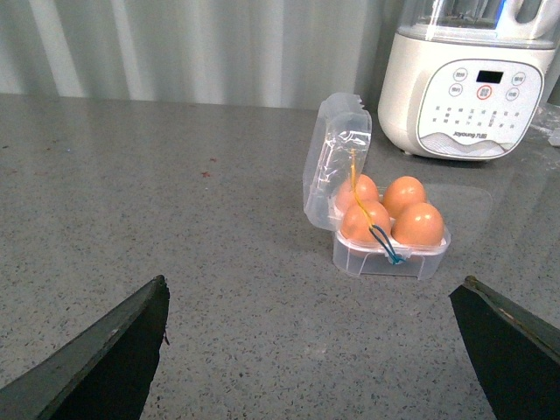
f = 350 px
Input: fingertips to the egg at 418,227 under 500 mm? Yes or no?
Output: yes
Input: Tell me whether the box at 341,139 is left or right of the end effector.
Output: Pretty sure it's right.
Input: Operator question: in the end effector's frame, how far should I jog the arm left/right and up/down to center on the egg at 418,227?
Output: Move 108 mm right and 85 mm down.
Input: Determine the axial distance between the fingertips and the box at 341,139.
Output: That'd be 160 mm.
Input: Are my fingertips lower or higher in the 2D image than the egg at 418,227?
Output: The fingertips are lower in the 2D image.
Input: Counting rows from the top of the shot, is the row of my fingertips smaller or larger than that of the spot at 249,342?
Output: The row number is smaller for the fingertips.
